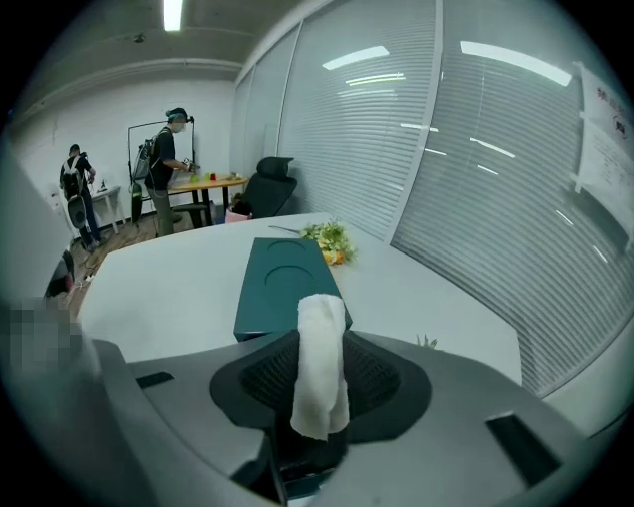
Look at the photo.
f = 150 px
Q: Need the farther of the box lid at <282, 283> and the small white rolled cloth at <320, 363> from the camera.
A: The box lid.
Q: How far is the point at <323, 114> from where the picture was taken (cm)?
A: Roughly 70.4 cm.
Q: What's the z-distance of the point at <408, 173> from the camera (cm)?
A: Roughly 47.4 cm.
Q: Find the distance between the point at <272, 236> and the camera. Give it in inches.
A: Roughly 20.3 in.
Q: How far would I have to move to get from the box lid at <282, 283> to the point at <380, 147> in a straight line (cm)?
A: Roughly 66.9 cm.
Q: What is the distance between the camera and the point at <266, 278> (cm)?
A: Roughly 24.2 cm.
